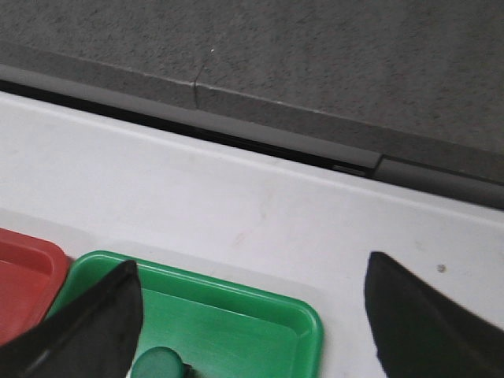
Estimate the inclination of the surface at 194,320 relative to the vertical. around 86 degrees
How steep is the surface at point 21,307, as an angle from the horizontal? around 5 degrees
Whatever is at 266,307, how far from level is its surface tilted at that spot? around 68 degrees
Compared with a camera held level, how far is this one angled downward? around 56 degrees
